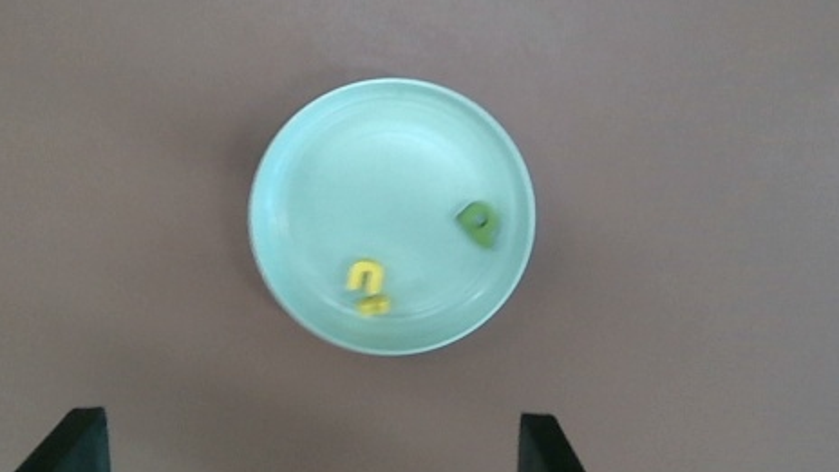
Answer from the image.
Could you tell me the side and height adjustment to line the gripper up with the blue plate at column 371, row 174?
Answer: Right by 0.018 meters and up by 0.022 meters
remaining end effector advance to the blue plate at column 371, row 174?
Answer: 0.343 meters
